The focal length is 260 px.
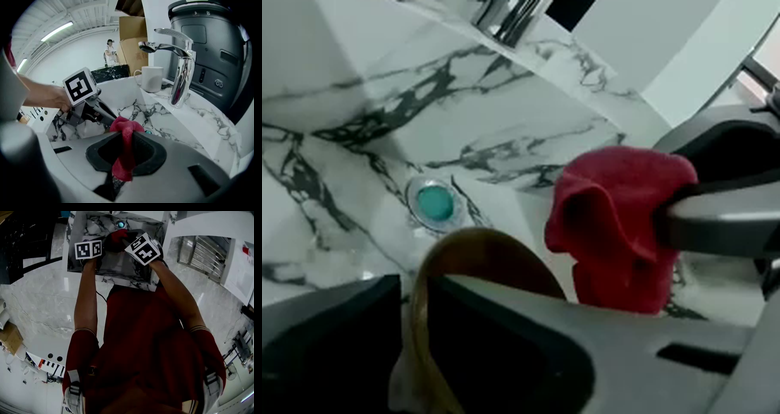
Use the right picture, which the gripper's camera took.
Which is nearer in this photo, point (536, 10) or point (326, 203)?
point (326, 203)

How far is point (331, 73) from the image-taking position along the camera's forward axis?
126 mm

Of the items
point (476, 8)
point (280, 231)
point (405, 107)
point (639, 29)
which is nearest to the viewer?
point (280, 231)

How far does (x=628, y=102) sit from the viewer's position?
0.32 metres

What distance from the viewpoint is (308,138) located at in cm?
15.8

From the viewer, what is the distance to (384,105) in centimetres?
16.7

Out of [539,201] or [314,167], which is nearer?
[314,167]

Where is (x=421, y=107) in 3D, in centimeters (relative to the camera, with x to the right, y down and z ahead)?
(-7.4, -7.7, 18.2)

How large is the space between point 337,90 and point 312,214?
0.306 feet

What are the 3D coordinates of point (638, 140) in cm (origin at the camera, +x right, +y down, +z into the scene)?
(14.1, -7.3, 31.5)

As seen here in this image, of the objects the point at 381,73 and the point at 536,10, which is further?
the point at 536,10

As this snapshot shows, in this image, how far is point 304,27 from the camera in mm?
94

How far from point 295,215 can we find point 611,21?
613 mm

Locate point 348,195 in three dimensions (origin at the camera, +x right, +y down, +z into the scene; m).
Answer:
(-0.125, -0.005, 0.164)

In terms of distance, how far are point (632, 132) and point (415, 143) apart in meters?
0.25

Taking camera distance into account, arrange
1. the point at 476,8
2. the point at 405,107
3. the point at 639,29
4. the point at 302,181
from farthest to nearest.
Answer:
the point at 639,29, the point at 476,8, the point at 405,107, the point at 302,181

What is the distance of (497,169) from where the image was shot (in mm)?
283

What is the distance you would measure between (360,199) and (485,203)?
0.13m

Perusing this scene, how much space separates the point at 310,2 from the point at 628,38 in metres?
0.53

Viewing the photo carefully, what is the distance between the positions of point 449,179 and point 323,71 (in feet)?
0.53

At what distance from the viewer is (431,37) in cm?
13.8

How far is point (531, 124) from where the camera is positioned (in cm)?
24.4

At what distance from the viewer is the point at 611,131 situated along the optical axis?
0.30 m
